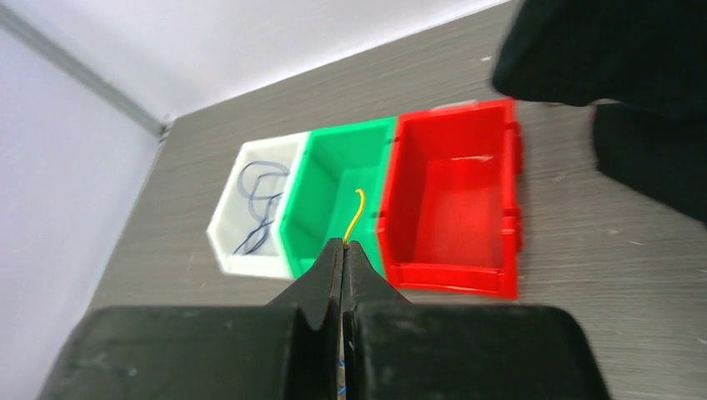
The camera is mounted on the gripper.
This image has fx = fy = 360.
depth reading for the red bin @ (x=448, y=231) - 38.9 cm
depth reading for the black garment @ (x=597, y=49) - 19.3 cm
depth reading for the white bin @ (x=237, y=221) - 49.6 cm
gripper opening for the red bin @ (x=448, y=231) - 11.8 cm
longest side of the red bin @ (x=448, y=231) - 18.1 cm
